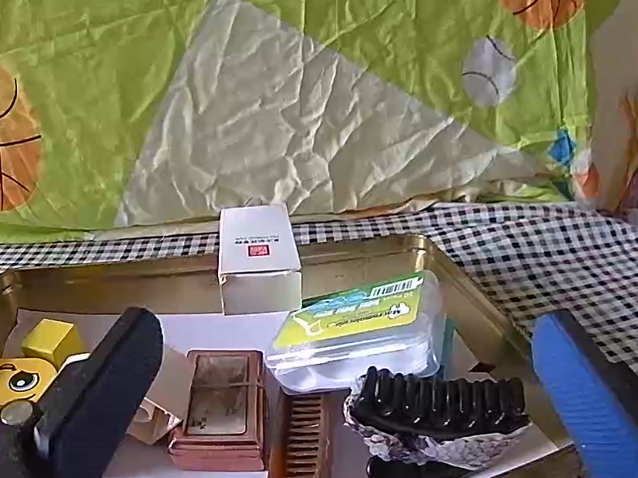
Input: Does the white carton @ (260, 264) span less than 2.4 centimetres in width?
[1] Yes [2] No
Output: [2]
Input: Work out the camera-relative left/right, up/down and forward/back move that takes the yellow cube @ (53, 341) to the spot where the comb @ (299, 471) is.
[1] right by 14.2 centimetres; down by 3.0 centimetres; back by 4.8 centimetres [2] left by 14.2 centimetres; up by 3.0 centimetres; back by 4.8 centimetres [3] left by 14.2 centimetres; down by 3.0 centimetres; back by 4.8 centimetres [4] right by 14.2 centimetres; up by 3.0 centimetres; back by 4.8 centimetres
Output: [1]
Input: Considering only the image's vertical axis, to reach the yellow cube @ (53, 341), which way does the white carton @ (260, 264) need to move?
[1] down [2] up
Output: [1]
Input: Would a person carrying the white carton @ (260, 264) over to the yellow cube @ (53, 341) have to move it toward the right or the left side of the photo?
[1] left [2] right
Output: [1]
